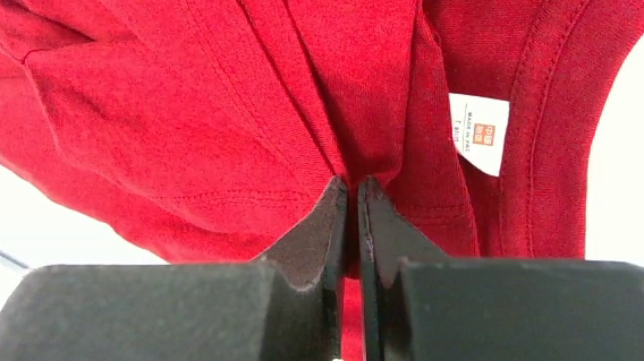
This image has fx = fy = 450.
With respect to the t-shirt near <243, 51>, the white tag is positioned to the right in the frame.
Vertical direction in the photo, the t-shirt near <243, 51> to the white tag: down.
